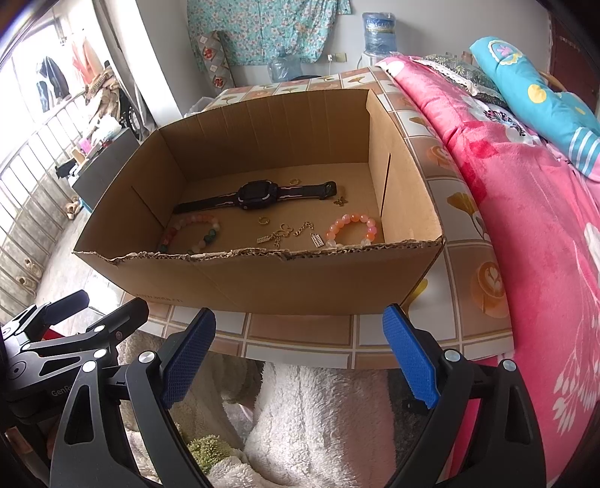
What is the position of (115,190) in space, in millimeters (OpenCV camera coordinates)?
(-213, -68, 202)

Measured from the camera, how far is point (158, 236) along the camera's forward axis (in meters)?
0.284

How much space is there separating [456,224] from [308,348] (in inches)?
8.03

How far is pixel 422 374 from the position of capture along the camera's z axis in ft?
0.216

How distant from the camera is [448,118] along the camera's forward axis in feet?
1.013

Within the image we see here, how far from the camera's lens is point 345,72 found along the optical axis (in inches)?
22.56

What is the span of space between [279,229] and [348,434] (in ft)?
0.765

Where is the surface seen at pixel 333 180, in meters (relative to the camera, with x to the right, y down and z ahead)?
(0.047, -0.089, 0.293)

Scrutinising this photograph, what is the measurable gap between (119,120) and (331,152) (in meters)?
1.965

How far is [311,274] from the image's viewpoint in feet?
0.412

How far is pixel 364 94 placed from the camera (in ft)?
0.720

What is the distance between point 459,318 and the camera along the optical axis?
0.165 meters

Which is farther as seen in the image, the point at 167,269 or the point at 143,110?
the point at 143,110

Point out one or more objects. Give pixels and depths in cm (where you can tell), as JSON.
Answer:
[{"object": "gold ring", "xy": [263, 221]}, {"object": "open cardboard box", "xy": [285, 285], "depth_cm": 14.3}, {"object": "small pink bead bracelet", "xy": [353, 229]}, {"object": "pink bed", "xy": [533, 210]}, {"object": "small gold charm", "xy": [340, 201], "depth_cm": 26.8}, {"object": "large multicolour bead bracelet", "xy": [189, 233]}]

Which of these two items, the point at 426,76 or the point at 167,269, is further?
the point at 426,76

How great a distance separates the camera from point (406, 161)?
5.43 inches

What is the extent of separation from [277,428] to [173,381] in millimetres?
202

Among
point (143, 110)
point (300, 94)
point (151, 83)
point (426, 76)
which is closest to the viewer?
point (300, 94)
